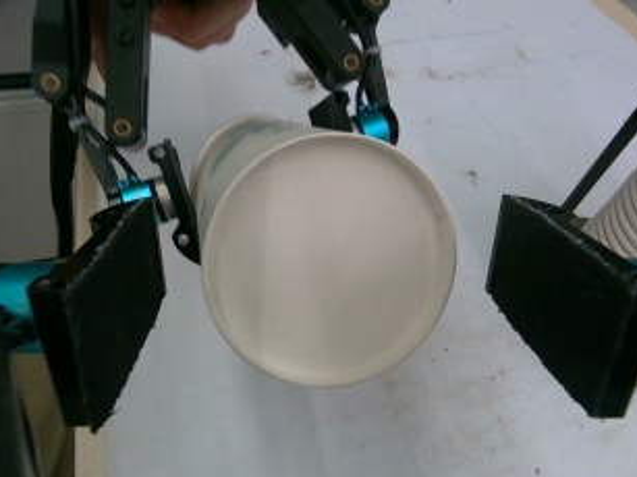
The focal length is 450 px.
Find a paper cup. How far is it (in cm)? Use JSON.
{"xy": [328, 233], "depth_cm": 9.6}
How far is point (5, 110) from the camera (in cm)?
124.7
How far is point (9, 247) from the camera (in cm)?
100.5
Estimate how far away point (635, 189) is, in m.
0.201
